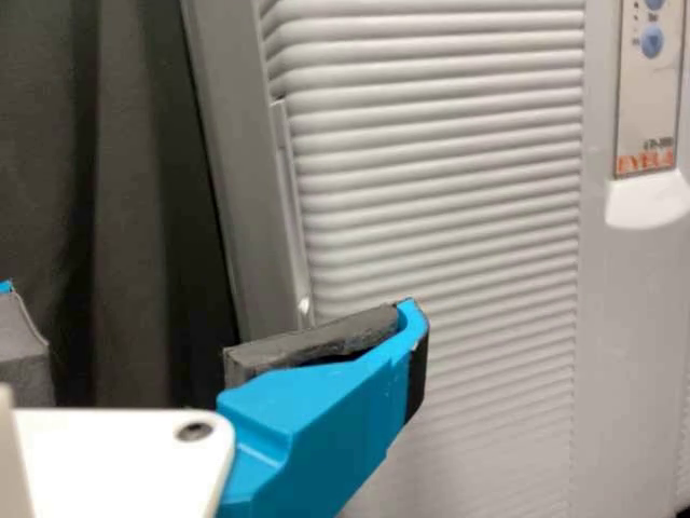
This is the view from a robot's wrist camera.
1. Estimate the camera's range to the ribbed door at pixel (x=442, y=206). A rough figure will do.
20 centimetres
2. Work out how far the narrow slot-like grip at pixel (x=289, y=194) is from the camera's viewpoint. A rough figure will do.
21 centimetres
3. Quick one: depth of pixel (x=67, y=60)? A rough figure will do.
35 centimetres
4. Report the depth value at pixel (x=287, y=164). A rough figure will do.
20 centimetres
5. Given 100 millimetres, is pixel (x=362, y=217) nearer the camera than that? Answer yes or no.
no
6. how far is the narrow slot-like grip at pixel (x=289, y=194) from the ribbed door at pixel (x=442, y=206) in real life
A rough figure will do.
6 centimetres
